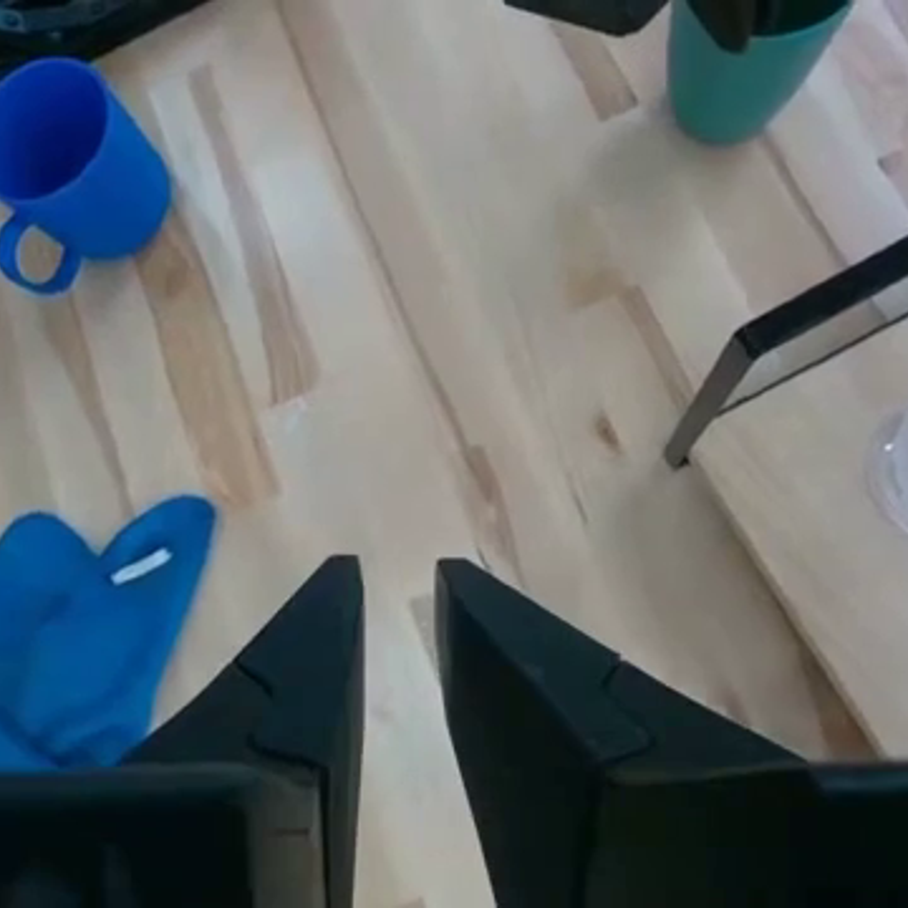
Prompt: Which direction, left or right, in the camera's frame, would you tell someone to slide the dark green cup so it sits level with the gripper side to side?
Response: left

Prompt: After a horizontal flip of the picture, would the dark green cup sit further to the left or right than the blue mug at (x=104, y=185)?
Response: left

